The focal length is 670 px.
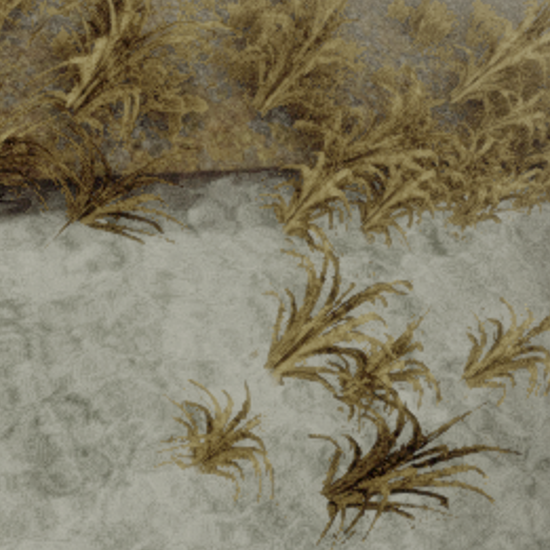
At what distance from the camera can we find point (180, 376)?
5.16 m

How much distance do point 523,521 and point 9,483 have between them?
382 cm

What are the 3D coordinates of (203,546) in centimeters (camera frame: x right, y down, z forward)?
(-40, 171, 473)

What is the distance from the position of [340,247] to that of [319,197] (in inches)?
39.2

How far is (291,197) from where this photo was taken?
5.70 m

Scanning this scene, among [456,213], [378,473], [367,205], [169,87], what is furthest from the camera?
[456,213]

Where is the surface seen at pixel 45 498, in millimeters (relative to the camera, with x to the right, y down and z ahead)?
(-1311, 1303, 4575)

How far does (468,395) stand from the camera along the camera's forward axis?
591 centimetres

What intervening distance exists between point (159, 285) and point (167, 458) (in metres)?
1.26

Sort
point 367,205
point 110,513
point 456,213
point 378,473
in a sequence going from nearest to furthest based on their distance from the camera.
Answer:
point 378,473
point 110,513
point 367,205
point 456,213

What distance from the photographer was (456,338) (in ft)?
20.1

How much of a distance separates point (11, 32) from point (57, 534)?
11.6 ft

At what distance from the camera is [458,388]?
5897 millimetres

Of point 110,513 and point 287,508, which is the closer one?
point 110,513

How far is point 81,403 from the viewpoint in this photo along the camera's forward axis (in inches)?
192

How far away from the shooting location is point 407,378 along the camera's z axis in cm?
474

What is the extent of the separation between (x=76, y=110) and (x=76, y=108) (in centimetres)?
2

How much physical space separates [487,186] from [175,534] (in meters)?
3.79

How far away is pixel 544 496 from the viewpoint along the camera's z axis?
573cm

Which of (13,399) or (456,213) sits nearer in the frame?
(13,399)

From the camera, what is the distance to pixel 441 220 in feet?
22.0

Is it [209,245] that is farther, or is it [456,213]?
[456,213]

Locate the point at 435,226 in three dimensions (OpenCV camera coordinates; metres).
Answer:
(1.65, -0.50, 6.64)
